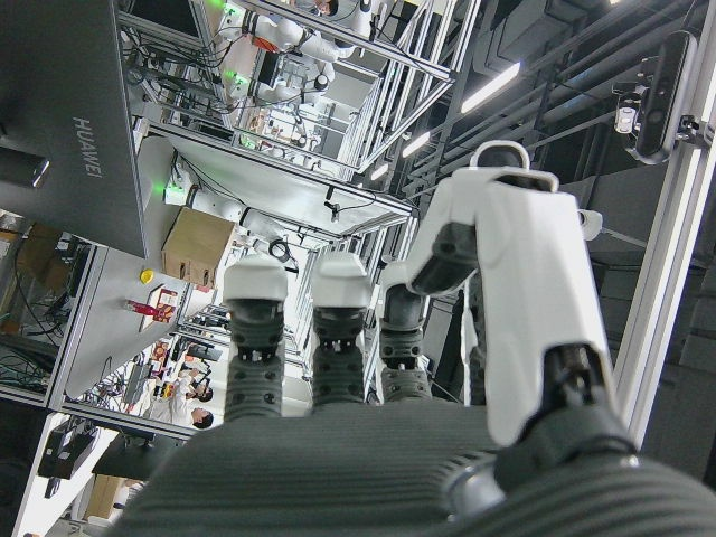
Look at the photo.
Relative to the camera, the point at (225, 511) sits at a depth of 15.1cm.
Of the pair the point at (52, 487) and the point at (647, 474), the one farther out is the point at (52, 487).
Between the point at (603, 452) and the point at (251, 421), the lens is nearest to the point at (603, 452).
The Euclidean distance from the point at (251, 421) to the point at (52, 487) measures 248.0cm.
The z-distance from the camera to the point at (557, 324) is 11.0cm.
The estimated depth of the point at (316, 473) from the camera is 15.9cm.
